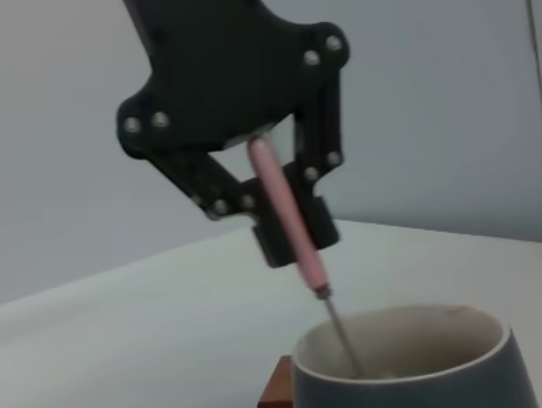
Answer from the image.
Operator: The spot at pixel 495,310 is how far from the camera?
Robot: approx. 58.9 cm
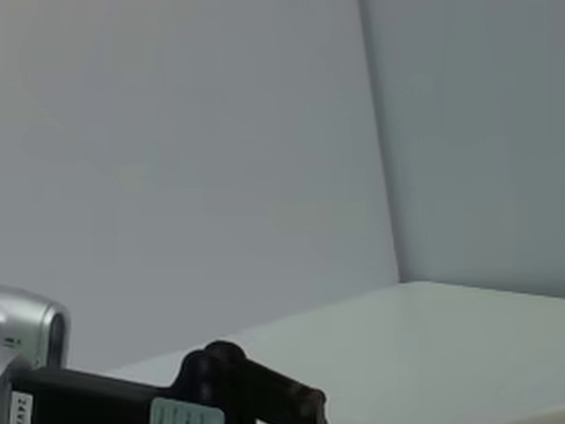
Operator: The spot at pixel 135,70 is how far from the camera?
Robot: approx. 91.5 cm
